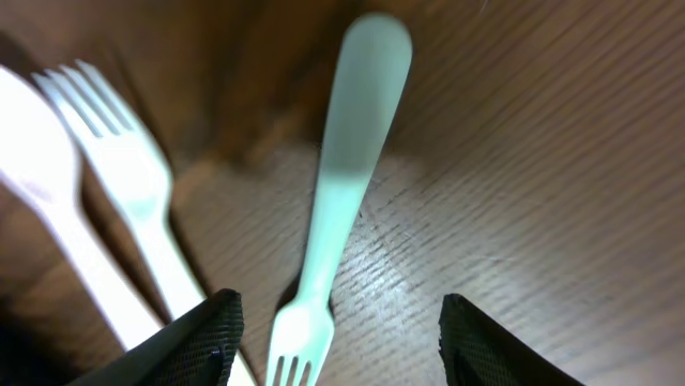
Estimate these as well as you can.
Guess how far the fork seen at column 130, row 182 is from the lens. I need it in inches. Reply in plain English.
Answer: 5.2in from the camera.
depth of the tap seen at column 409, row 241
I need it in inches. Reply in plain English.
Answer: The camera can't see the tap from here.
